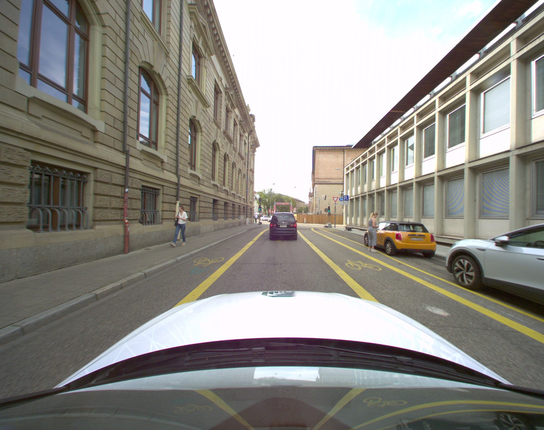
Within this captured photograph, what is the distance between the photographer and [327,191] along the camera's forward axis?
160 feet

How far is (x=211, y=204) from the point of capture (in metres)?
16.0

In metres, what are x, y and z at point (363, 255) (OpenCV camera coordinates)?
(3.47, 1.64, 8.04)

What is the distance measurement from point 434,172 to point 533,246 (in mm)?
10366

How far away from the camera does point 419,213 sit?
13.7 metres

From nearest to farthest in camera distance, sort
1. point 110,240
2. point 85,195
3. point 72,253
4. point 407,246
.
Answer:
1. point 72,253
2. point 85,195
3. point 110,240
4. point 407,246

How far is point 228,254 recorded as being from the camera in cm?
810

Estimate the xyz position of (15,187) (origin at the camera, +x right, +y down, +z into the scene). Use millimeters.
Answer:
(-5435, -547, 4250)

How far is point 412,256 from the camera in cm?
813

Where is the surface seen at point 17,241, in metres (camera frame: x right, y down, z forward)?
(-5.30, 0.57, 4.17)

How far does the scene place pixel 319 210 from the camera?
4708 centimetres

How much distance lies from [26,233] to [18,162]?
147 centimetres

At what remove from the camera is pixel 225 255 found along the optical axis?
7.87m

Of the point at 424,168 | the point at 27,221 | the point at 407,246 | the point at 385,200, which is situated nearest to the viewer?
the point at 27,221

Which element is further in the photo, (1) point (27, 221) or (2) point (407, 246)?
(2) point (407, 246)

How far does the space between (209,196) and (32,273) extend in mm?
11547

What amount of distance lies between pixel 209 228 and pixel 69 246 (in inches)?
408

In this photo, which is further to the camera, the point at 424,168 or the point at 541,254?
the point at 424,168

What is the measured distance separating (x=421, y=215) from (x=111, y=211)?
1662 centimetres

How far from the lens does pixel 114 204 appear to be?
6682mm

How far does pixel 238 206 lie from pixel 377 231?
18.9m

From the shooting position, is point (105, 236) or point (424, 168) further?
point (424, 168)

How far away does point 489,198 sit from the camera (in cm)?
918
